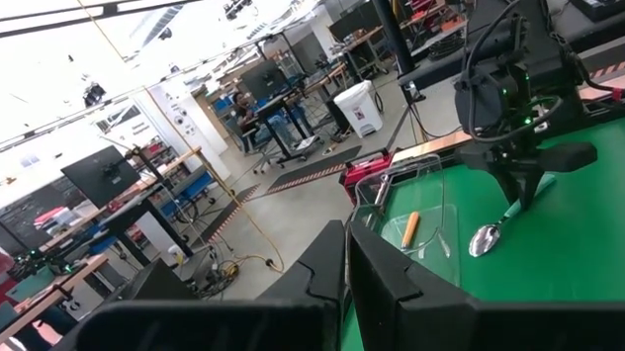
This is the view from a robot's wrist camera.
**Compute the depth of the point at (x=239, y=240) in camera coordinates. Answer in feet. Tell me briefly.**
The point at (x=239, y=240) is at a depth of 11.2ft.

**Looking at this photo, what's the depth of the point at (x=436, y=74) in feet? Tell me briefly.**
The point at (x=436, y=74) sits 3.4ft from the camera.

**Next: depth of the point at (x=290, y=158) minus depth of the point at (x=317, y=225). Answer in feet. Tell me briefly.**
The front-to-back separation from the point at (x=317, y=225) back to the point at (x=290, y=158) is 6.8ft.

